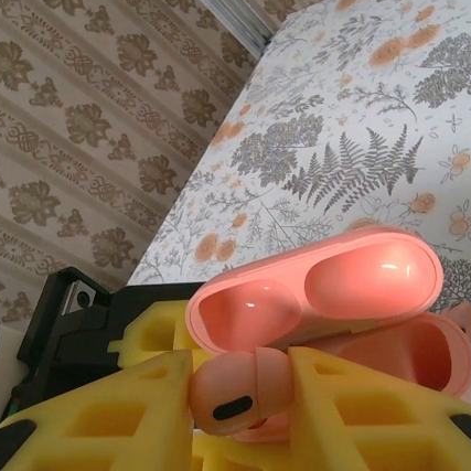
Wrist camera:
Question: Tell me how far into the scene the coral earbud near (238, 388) sits, measured from the camera. Measure in cm.
Answer: 7.9

Question: Does the width of the coral earbud near (238, 388) exceed 2.5 centimeters?
Answer: No.

Question: Okay, and how long is the coral earbud near (238, 388), in cm?
Answer: 2.0

